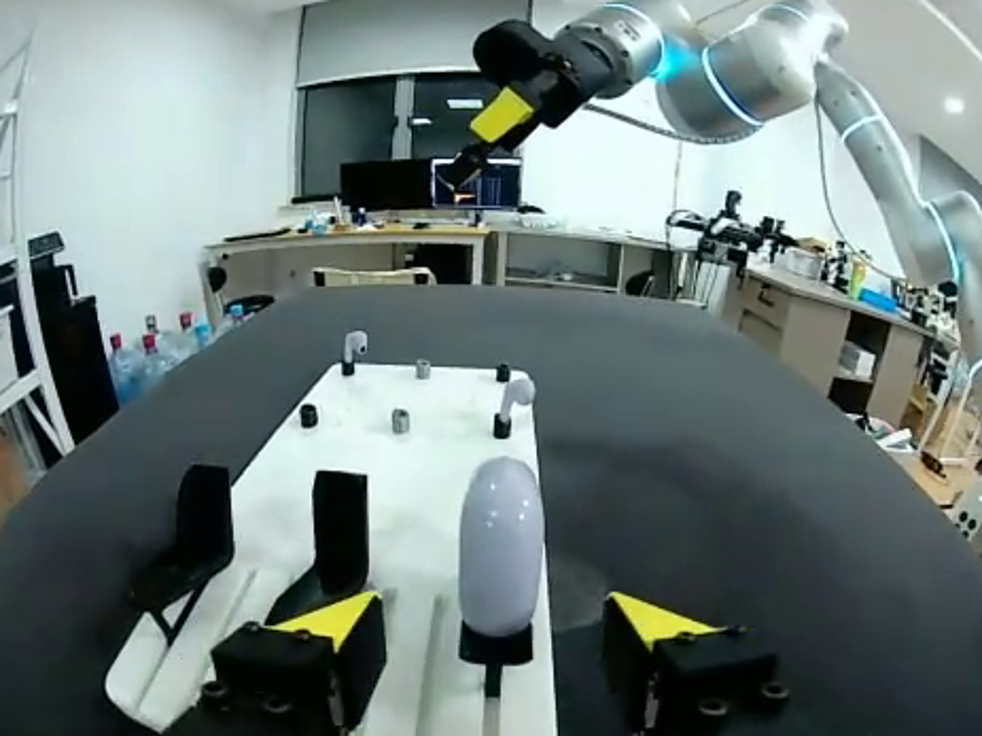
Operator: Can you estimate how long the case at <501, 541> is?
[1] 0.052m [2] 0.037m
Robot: 1
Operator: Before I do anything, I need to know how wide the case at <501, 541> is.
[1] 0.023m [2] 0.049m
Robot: 1
